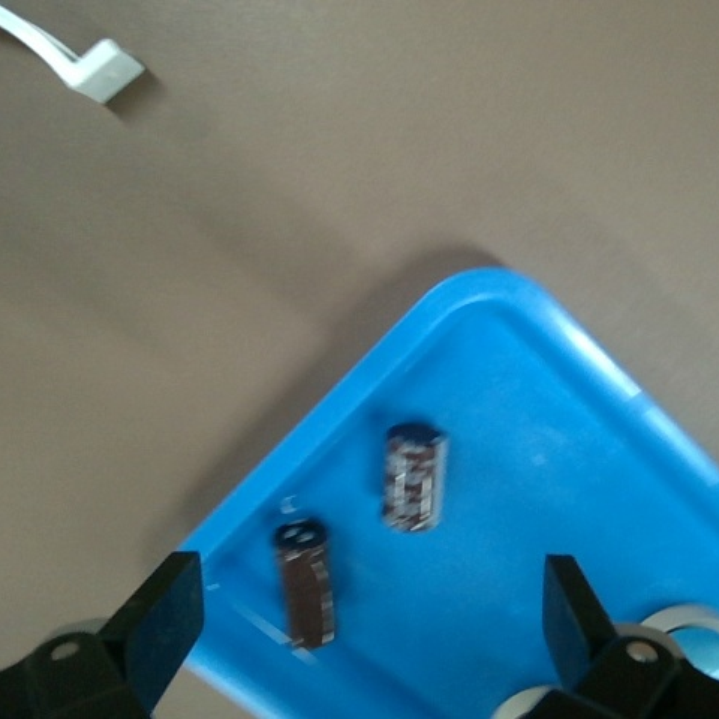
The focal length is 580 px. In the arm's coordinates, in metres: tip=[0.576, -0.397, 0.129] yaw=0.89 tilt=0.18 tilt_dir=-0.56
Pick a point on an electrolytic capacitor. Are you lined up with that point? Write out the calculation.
Electrolytic capacitor: at (415, 450)
Where the gripper would land: (382, 420)
Offset right in the picture ≈ 0.015 m
Offset up in the picture ≈ -0.004 m
Picture right, in the arm's axes = (cos(yaw), sin(yaw)) = (cos(0.89), sin(0.89)) = (0.629, 0.777)
Picture up, in the arm's axes = (-sin(yaw), cos(yaw)) = (-0.777, 0.629)
Move = offset right · picture right + offset up · picture up = 0.015 · (0.629, 0.777) + (-0.004) · (-0.777, 0.629) = (0.013, 0.009) m
Goal = tip + move = (0.576, -0.397) + (0.013, 0.009) = (0.589, -0.388) m
Distance to move = √(0.013² + 0.009²) = 0.016 m
Lined up (within 0.02 m)? 0.016 < 0.02, so yes
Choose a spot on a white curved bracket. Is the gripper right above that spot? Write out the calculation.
White curved bracket: at (107, 68)
Where the gripper would land: (382, 420)
Offset right in the picture ≈ -0.106 m
Offset up in the picture ≈ 0.160 m
Picture right, in the arm's axes = (cos(yaw), sin(yaw)) = (cos(0.89), sin(0.89)) = (0.629, 0.777)
Picture up, in the arm's axes = (-sin(yaw), cos(yaw)) = (-0.777, 0.629)
Move = offset right · picture right + offset up · picture up = -0.106 · (0.629, 0.777) + 0.160 · (-0.777, 0.629) = (-0.191, 0.018) m
Goal = tip + move = (0.576, -0.397) + (-0.191, 0.018) = (0.385, -0.379) m
Distance to move = √((-0.191)² + 0.018²) = 0.192 m
Lined up (within 0.02 m)? 0.192 ≥ 0.02, so no
